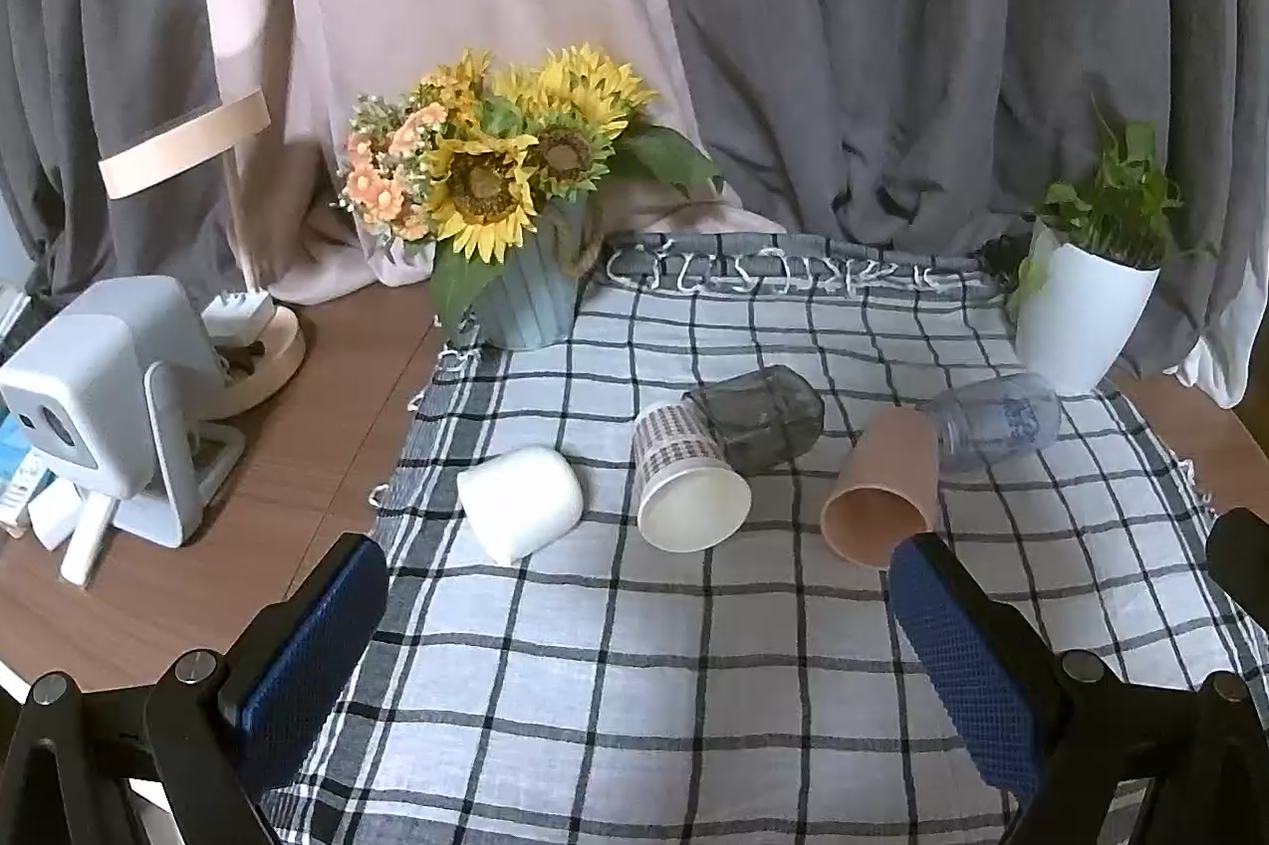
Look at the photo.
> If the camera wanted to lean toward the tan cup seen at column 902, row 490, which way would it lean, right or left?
right
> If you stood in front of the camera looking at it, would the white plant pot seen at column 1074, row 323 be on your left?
yes
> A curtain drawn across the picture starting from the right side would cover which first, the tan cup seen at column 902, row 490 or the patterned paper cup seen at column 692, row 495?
the tan cup
